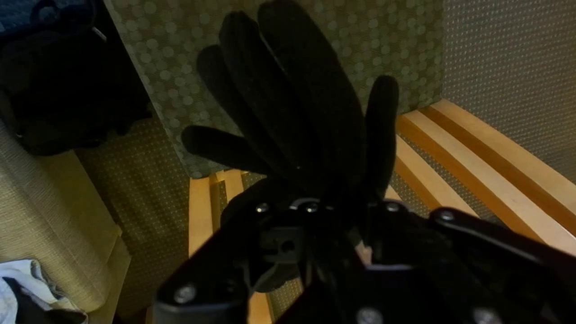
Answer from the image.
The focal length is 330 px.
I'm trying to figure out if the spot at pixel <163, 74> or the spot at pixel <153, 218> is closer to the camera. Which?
The closer one is the spot at pixel <163, 74>.
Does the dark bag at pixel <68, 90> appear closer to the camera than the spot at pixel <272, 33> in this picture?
No
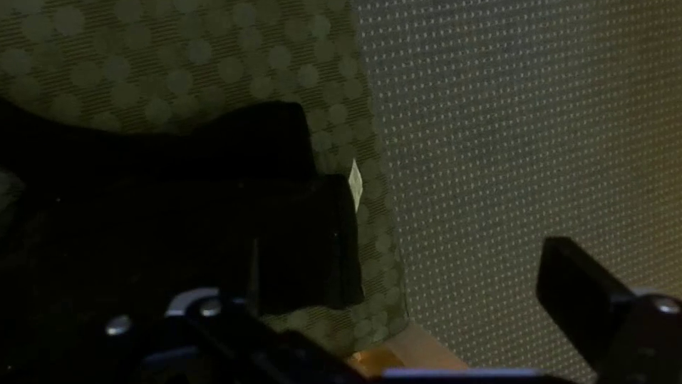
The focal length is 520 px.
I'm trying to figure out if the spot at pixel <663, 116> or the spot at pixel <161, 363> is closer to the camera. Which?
The closer one is the spot at pixel <161, 363>.
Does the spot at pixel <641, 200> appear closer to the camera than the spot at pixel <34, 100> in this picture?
No
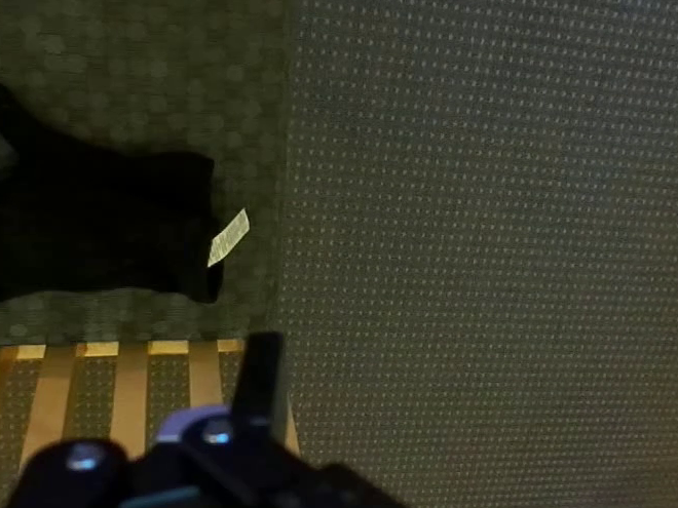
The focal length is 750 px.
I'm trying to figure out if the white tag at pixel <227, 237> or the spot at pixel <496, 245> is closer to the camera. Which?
The closer one is the white tag at pixel <227, 237>.
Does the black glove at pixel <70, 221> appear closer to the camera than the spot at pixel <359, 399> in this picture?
Yes
